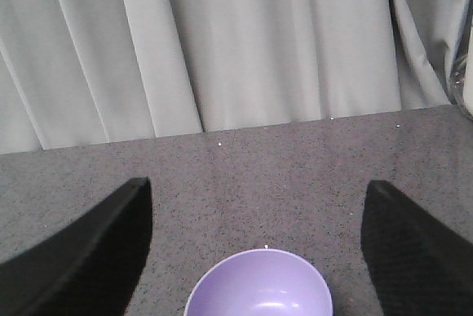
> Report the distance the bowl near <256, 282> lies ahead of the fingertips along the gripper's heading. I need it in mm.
222 mm
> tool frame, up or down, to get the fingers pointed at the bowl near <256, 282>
down
